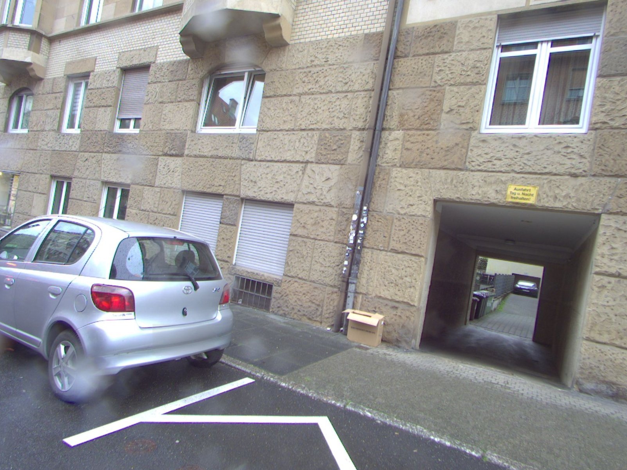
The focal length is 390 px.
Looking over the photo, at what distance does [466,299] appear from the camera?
45.0 ft

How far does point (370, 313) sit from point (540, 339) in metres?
9.77

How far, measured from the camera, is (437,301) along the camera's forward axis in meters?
9.85

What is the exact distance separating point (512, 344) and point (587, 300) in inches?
277

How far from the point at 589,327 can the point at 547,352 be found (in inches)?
292

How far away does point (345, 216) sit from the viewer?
22.9 ft

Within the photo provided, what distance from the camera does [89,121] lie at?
11.7m

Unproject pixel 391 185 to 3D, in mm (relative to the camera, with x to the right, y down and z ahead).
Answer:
(1328, -799, 6569)

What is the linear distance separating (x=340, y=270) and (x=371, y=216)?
1070mm

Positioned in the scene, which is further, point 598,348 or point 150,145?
point 150,145

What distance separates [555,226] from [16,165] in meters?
16.6

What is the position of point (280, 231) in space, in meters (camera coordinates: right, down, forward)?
(-0.66, -0.07, 7.81)

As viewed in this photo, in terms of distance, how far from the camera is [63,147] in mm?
12275

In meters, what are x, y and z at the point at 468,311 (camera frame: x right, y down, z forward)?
(5.78, 2.76, 14.35)

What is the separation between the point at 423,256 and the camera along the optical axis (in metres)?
6.20

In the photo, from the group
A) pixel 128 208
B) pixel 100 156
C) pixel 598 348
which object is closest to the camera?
pixel 598 348

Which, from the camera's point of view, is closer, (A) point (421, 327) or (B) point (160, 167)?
(A) point (421, 327)

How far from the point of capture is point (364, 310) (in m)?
6.59

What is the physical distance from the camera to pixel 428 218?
20.4 ft

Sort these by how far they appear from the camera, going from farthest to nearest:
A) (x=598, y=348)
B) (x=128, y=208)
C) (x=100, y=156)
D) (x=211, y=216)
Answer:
(x=128, y=208)
(x=100, y=156)
(x=211, y=216)
(x=598, y=348)

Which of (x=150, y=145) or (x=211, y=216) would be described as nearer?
(x=211, y=216)

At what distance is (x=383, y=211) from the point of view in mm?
6610

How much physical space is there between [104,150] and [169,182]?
310 cm
